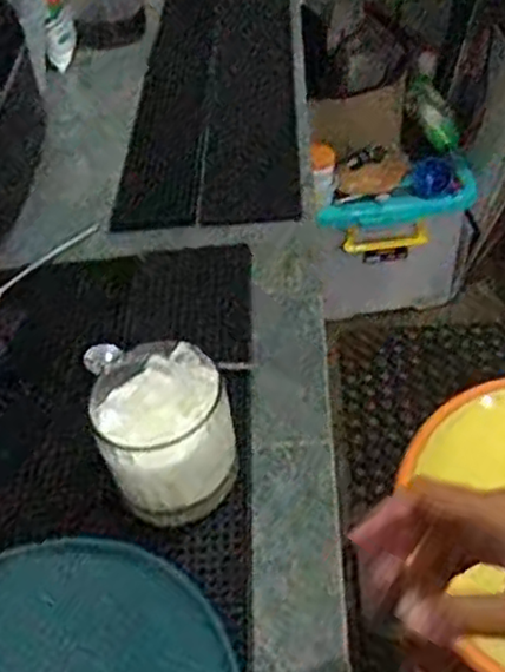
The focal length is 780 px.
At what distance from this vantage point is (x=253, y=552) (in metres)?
0.547

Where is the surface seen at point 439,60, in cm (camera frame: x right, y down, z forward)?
(40.4, -59.5, 158.8)

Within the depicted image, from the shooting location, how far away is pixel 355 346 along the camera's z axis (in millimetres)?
1835

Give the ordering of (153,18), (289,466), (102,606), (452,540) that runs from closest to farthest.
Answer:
1. (452,540)
2. (102,606)
3. (289,466)
4. (153,18)

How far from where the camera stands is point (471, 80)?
5.238 ft

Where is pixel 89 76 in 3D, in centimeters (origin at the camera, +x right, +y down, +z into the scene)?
(-21.3, -33.9, 100.7)

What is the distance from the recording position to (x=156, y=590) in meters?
0.474

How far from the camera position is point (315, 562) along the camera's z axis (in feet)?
1.733

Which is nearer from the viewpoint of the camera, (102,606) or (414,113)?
(102,606)

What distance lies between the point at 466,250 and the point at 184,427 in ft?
4.657

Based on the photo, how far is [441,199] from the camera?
1.730 meters

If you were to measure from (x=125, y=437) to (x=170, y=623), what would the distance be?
11.2 cm

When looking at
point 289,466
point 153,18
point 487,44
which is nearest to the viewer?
point 289,466

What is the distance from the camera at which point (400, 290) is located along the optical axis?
1851 mm

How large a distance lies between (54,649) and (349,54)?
1488mm

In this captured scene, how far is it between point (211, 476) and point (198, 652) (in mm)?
113

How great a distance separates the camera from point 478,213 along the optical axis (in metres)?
1.749

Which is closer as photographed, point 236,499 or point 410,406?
point 236,499

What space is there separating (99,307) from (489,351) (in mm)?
1364

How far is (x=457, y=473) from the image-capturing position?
0.746m

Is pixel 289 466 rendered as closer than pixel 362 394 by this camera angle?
Yes

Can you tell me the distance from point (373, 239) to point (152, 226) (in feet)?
3.485

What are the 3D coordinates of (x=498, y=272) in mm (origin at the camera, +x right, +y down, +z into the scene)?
(594, -149, 1826)
